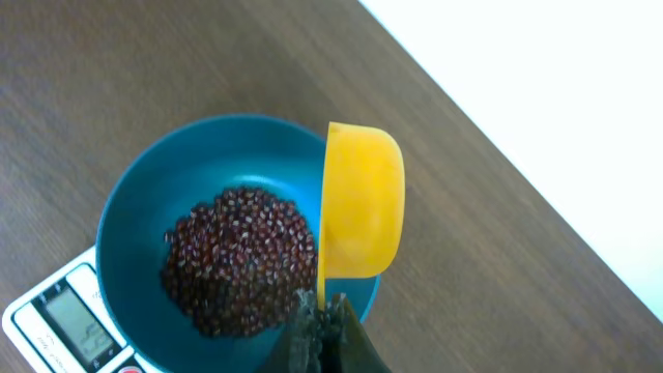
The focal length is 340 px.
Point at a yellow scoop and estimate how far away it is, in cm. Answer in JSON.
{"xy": [365, 174], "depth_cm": 10.9}
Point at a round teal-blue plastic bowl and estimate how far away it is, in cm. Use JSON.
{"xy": [231, 150], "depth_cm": 25.2}
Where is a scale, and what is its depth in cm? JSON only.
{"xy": [58, 326], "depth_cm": 22.9}
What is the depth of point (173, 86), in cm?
33.5
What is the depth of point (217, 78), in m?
0.352
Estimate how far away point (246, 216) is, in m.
0.268
